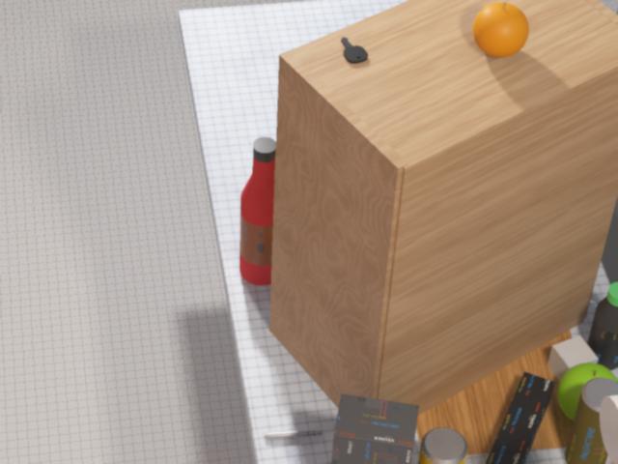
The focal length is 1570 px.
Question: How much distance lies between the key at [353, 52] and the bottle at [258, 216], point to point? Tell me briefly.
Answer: They're about 1.2 ft apart.

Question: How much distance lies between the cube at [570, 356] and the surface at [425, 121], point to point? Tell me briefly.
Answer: They're about 1.6 ft apart.

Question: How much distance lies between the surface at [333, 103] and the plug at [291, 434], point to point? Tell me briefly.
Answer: They're about 1.5 ft apart.

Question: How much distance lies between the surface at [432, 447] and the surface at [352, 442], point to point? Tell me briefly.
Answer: They're about 0.3 ft apart.

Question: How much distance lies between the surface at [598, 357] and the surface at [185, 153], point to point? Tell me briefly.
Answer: They're about 5.0 ft apart.

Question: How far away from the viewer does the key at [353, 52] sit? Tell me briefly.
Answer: Approximately 5.6 ft.

